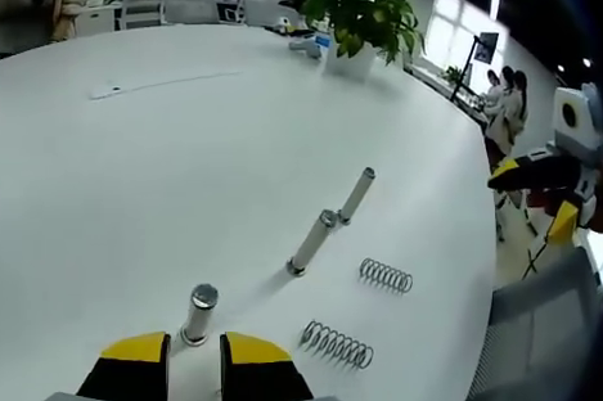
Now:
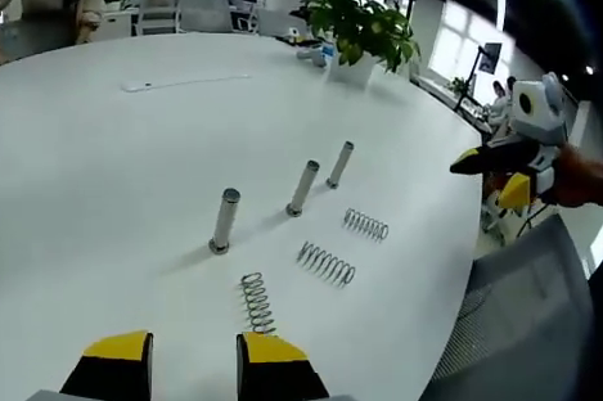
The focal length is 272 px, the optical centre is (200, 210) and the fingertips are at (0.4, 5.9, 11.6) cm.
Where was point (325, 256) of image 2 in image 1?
[338, 336]
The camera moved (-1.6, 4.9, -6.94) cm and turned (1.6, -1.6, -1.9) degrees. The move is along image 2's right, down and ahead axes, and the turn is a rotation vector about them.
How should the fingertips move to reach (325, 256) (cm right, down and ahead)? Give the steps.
Match in image 1: (338, 336)
Lens distortion: too large to triangulate
Estimated depth ≈ 21.5 cm
Right of the camera ≈ 10.9 cm
Down from the camera ≈ 4.0 cm
From the fingertips = (right, down, depth) - fingertips = (10.9, 4.0, 21.5) - (0.4, 5.9, 11.6) = (10.5, -1.9, 9.9) cm
Would closing now pinch that exact spot? no
